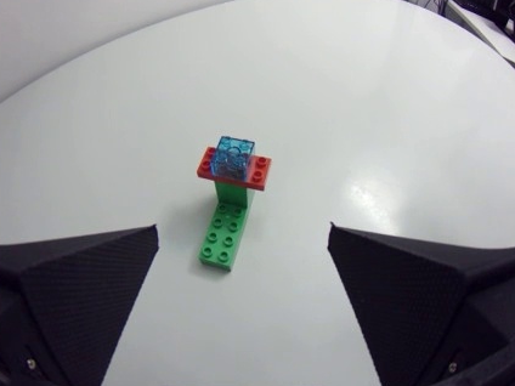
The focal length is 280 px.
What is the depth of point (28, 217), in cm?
29.5
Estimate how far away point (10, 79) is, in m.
0.479
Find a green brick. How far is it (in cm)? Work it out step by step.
Location: (227, 220)
Edge pixels: (208, 230), (239, 240)
Size in the image = √((239 - 208)² + (240 - 230)²) = 33 px
True size ≈ 3.2 cm
Distance = focal length · true size / size in the image = 280 · 3.2 / 33 = 27.2 cm
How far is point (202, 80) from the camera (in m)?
0.446
